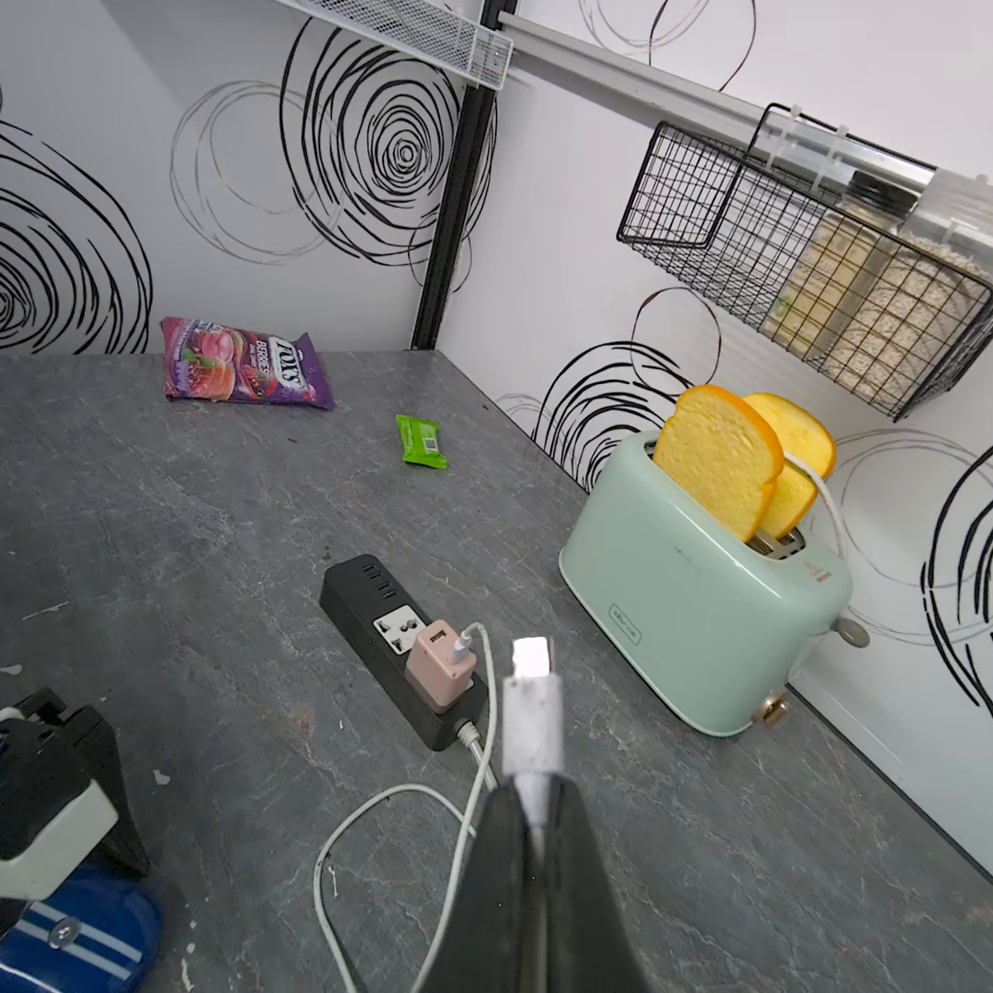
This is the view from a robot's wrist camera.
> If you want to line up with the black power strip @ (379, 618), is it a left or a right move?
Going by the photo, left.
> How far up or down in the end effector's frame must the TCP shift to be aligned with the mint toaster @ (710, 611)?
You'd move 18.6 centimeters down.
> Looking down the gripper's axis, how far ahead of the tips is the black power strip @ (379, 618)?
28.3 centimeters.
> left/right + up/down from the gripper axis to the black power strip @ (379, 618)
Move 12.2 centimeters left and 18.5 centimeters down.
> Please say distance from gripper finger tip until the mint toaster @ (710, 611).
Approximately 37.3 centimeters.
